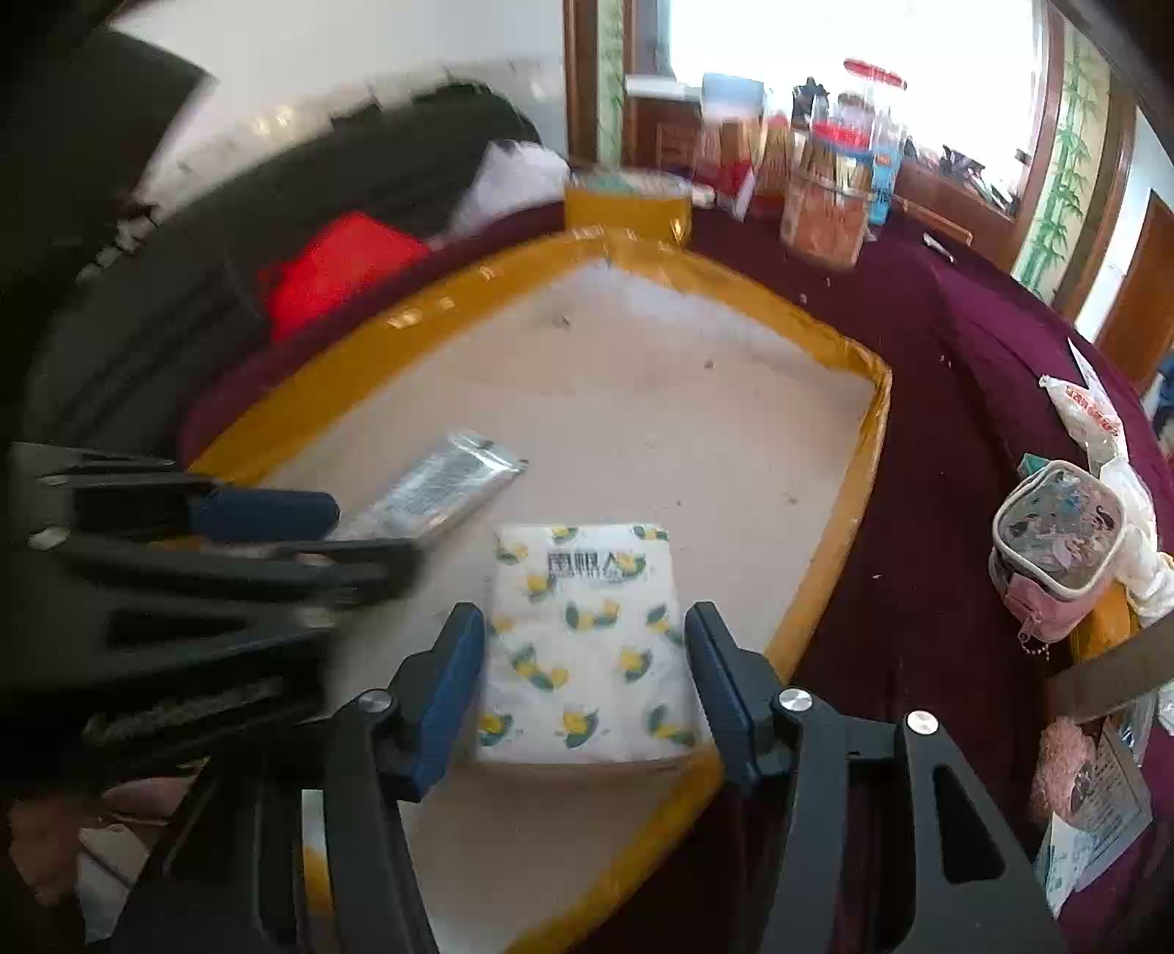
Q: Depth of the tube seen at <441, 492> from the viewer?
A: around 158 millimeters
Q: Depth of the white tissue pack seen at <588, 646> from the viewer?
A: around 107 millimeters
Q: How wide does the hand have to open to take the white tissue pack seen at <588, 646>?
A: around 48 millimeters
